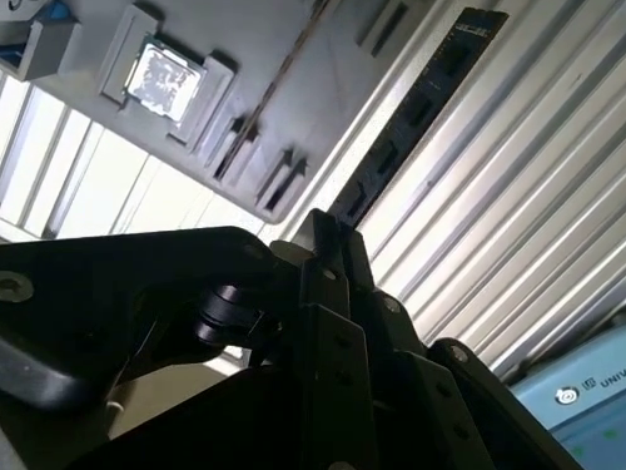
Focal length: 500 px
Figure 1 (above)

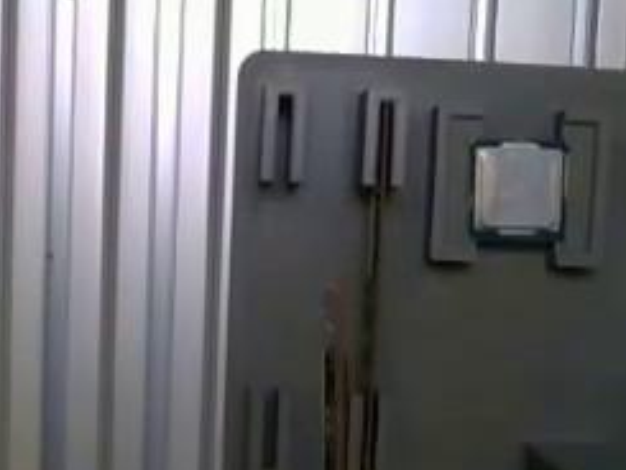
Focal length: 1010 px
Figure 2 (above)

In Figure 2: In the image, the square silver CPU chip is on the right.
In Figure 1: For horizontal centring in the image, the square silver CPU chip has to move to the right.
